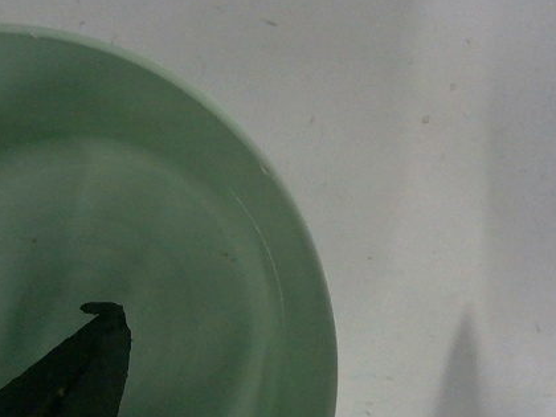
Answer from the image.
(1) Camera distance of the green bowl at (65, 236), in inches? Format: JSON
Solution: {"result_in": 5.1}
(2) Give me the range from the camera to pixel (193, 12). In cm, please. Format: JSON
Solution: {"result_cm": 13.6}
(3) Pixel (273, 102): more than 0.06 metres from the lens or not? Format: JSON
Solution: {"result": true}
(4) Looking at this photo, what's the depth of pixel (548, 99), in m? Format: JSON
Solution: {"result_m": 0.138}
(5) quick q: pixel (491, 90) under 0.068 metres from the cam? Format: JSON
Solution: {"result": false}
